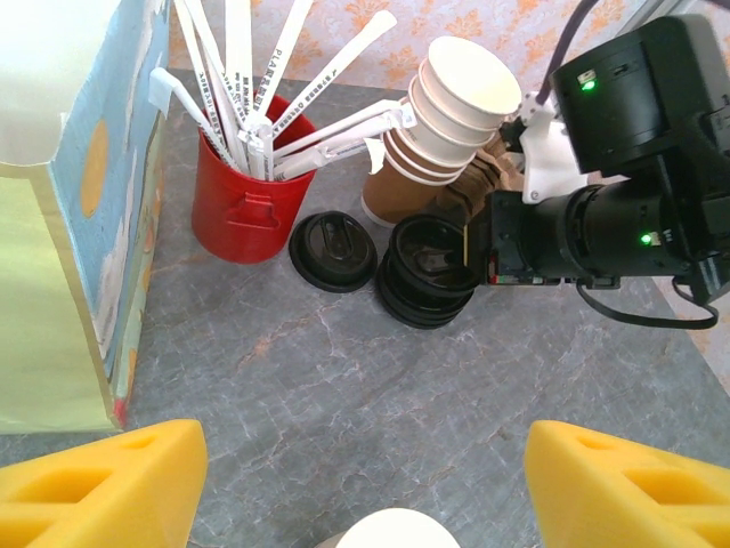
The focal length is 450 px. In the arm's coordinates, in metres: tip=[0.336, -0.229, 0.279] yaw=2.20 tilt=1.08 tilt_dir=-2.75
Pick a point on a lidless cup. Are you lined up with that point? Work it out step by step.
Lidless cup: pixel (388, 529)
Spot straight below the gripper: (215, 527)
Offset right in the image ~ 0.077 m
Offset up in the image ~ -0.006 m
Image right, in the arm's axes = (cos(yaw), sin(yaw)) = (cos(2.20), sin(2.20)) = (-0.589, 0.808)
Image up, in the arm's axes = (-sin(yaw), cos(yaw)) = (-0.808, -0.589)
Move = offset right * image right + offset up * image up = 0.077 * (-0.589, 0.808) + (-0.006) * (-0.808, -0.589) = (-0.041, 0.066) m
Target = tip + move = (0.336, -0.229) + (-0.041, 0.066) = (0.295, -0.163) m
Length of the move = sqrt((-0.041)**2 + 0.066**2) = 0.078 m
Lined up (within 0.02 m)? 0.078 >= 0.02, so no
